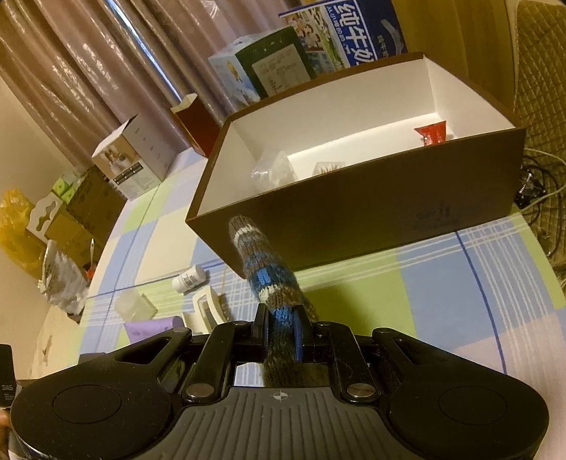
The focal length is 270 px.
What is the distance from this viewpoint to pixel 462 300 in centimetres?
21.2

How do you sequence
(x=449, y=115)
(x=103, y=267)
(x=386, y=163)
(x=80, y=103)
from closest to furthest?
(x=386, y=163) < (x=449, y=115) < (x=103, y=267) < (x=80, y=103)

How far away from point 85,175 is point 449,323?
163.5 cm

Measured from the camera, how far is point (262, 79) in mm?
450

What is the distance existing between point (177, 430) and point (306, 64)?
1.832ft

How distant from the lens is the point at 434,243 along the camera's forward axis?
26.3 centimetres

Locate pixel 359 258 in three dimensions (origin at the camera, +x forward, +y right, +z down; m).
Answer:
(0.295, 0.084, 0.031)

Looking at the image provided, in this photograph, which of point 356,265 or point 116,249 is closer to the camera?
point 356,265

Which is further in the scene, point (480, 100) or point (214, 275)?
point (214, 275)

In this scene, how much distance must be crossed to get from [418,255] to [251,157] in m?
0.325

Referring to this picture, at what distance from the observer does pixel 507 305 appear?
7.24 inches

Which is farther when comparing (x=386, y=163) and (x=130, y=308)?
(x=130, y=308)

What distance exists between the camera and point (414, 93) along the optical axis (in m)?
0.370

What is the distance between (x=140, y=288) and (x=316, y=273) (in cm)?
32.8

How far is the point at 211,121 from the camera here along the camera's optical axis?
599mm

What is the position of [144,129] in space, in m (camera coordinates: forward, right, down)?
(0.653, -0.376, -0.280)

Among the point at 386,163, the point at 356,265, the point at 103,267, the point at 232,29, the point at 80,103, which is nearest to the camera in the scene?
the point at 386,163

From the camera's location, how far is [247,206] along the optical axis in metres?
0.246

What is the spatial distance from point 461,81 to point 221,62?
1.532 ft

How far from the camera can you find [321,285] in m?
0.295

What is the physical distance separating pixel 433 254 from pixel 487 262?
61 mm

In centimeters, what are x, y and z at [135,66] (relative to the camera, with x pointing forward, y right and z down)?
(116.2, -80.4, -91.6)

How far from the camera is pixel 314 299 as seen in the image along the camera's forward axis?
0.943 feet
